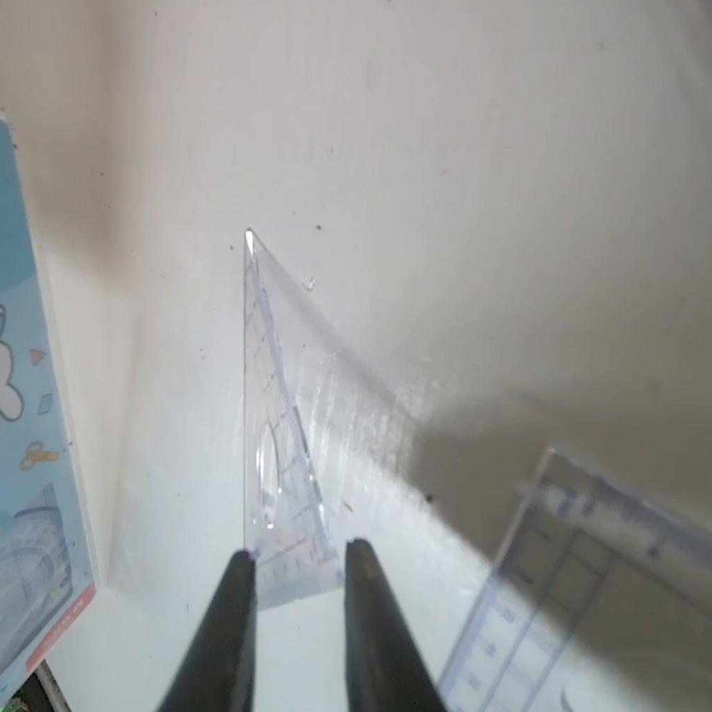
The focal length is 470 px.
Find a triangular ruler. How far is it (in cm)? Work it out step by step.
Location: (289, 543)
Endpoints: (245, 253), (300, 597)
Span in the image = √((300 - 245)² + (597 - 253)²) = 348 px
True span ≈ 9.0 cm
Depth = focal length × true span / span in the image = 470 × 9.0 / 348 = 12.2 cm
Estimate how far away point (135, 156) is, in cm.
14.7
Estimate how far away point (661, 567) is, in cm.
7.5
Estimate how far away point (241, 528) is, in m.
0.144
